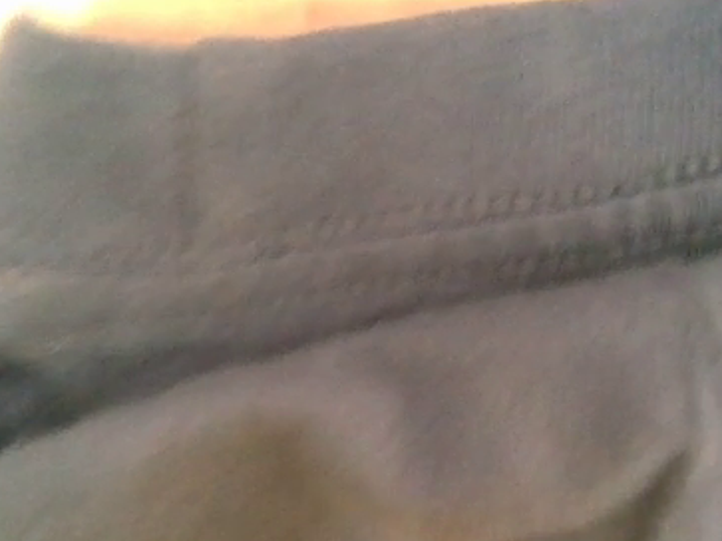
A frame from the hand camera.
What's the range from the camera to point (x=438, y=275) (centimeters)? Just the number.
9.7

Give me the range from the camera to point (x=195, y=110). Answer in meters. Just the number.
0.091

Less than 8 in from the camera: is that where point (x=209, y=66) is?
Yep.

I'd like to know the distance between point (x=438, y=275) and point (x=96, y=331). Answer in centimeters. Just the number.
4.1

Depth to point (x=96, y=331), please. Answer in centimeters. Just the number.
9.1

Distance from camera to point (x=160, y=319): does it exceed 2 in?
Yep.

